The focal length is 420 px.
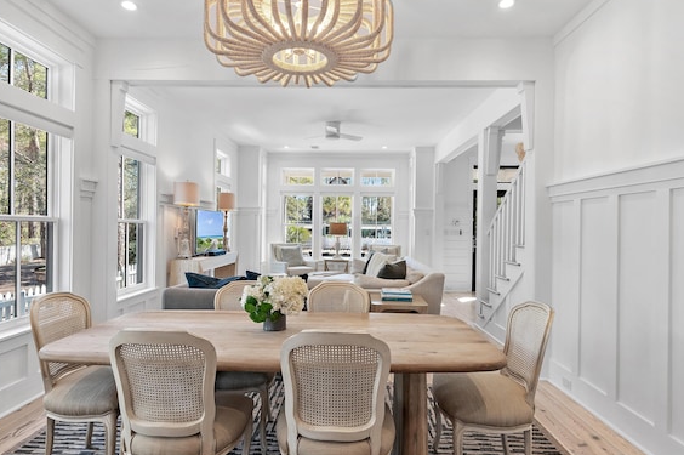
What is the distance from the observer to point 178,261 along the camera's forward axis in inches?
216

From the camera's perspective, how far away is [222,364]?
5.77 feet

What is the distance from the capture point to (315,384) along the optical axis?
160 cm

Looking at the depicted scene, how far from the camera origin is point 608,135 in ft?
9.75

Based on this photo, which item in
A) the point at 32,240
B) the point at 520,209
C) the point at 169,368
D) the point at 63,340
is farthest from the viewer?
the point at 520,209

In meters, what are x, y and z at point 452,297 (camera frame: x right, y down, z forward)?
(2.06, 1.31, 7.82)

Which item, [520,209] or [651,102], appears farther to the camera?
[520,209]

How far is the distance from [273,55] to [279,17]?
0.31 meters

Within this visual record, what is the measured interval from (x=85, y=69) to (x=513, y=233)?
4.39 meters

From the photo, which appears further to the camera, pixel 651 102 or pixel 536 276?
pixel 536 276

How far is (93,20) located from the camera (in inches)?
131

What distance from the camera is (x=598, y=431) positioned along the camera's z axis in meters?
2.82

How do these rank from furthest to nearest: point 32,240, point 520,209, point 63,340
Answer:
point 520,209, point 32,240, point 63,340

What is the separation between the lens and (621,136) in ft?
9.27

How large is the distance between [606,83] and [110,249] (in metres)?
4.25

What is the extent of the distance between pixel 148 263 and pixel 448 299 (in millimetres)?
5131

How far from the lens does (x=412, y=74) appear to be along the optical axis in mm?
3647

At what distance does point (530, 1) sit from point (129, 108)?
416 cm

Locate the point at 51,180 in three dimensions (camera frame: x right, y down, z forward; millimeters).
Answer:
(-2423, -395, 3394)

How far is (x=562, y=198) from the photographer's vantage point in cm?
352

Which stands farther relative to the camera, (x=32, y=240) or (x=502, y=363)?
(x=32, y=240)

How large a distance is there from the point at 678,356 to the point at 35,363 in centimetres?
428

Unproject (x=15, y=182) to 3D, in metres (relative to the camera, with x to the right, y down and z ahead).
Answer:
(-2.44, -0.33, 3.03)
